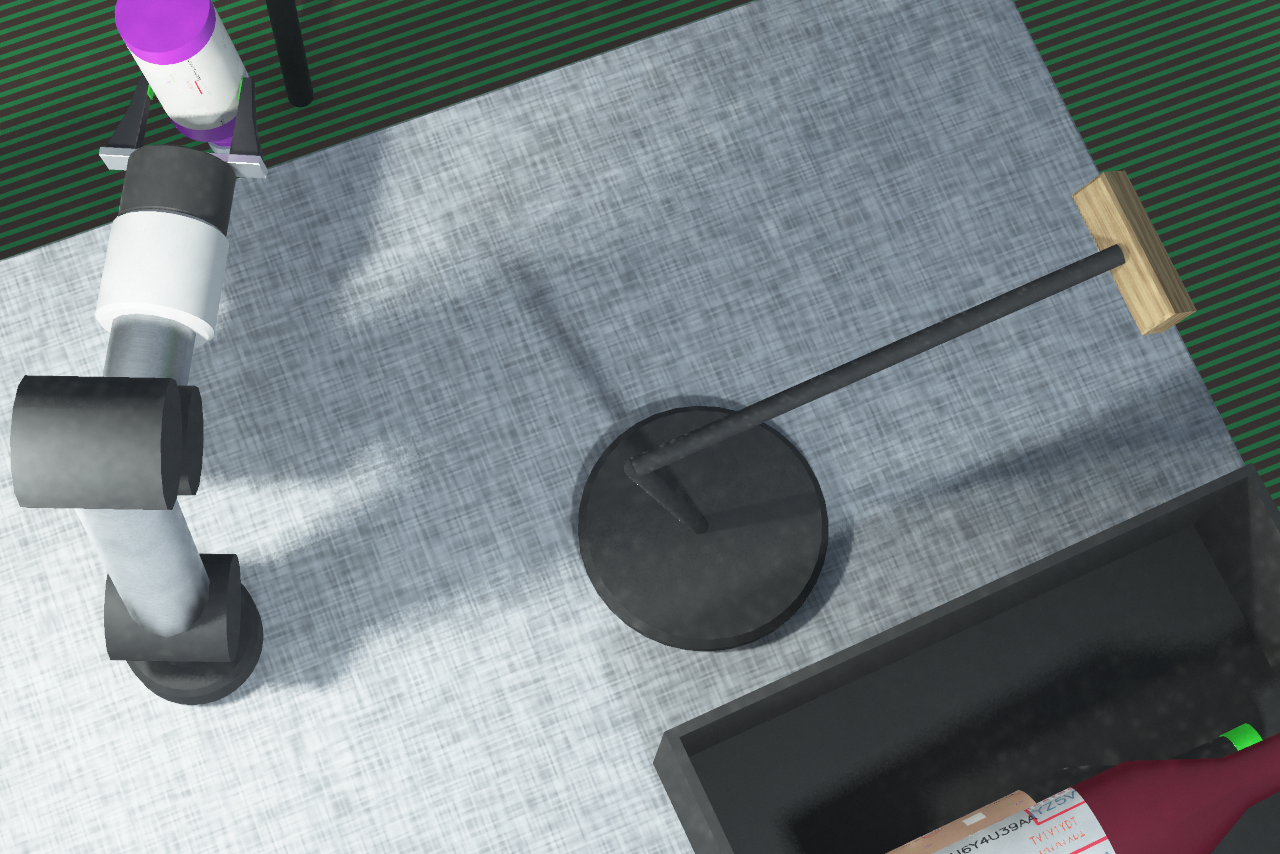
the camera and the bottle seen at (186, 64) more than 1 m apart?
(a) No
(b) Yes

(b) Yes

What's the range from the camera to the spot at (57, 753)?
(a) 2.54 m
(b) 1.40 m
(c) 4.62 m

(b) 1.40 m

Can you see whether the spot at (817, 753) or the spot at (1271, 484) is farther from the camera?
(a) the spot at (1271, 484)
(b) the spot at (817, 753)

(a) the spot at (1271, 484)

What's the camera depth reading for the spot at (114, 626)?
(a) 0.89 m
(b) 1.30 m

(b) 1.30 m

